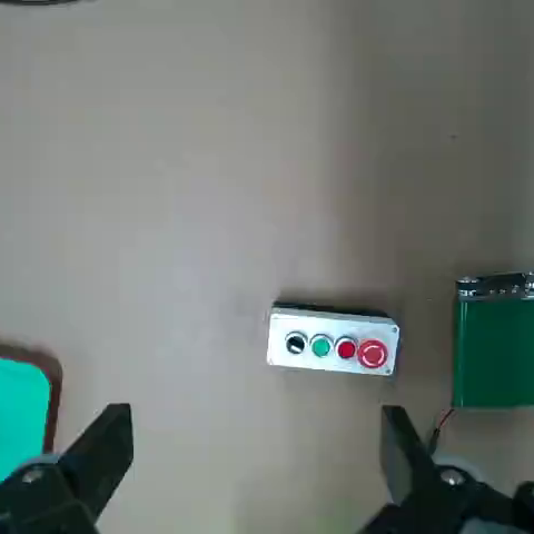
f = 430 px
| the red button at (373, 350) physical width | 0.04 metres. |
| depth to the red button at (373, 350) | 0.55 metres. |
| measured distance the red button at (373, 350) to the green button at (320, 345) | 0.07 metres. |
